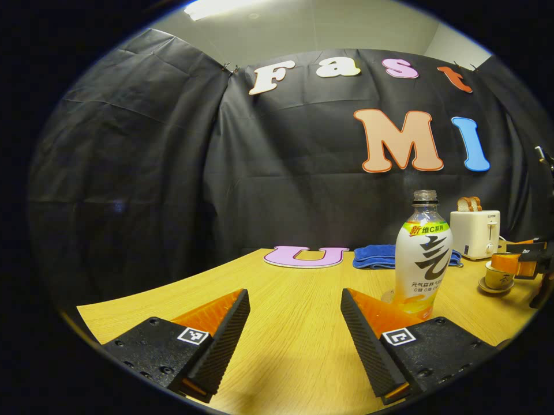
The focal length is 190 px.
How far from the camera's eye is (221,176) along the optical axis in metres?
0.915

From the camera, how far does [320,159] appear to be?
778 mm

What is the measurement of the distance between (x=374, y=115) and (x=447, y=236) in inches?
30.10

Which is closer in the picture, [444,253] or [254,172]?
[444,253]

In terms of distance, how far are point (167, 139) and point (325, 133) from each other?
734 millimetres

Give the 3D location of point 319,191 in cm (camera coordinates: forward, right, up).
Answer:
(78.8, 18.6, 8.2)

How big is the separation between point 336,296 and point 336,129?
29.34 inches

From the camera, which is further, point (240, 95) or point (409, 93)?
point (240, 95)

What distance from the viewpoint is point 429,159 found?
1.795ft

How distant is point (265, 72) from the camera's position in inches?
36.91

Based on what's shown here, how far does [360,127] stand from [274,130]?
1.396ft

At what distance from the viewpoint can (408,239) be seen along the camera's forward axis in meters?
0.140

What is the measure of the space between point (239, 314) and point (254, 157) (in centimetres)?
89.2

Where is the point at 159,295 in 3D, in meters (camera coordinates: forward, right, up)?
(0.311, -0.274, -0.219)

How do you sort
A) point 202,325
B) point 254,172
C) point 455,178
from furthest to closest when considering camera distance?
point 254,172, point 455,178, point 202,325

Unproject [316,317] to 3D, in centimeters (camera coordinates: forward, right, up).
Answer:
(24.7, 5.9, -20.5)

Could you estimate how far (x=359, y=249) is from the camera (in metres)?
0.615

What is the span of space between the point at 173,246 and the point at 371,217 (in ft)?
2.879

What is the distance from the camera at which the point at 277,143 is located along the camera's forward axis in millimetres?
875

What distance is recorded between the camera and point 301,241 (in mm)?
839

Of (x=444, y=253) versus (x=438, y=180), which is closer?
(x=444, y=253)

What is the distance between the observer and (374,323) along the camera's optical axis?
0.078 metres

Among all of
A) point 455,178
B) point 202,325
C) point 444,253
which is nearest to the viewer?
point 202,325
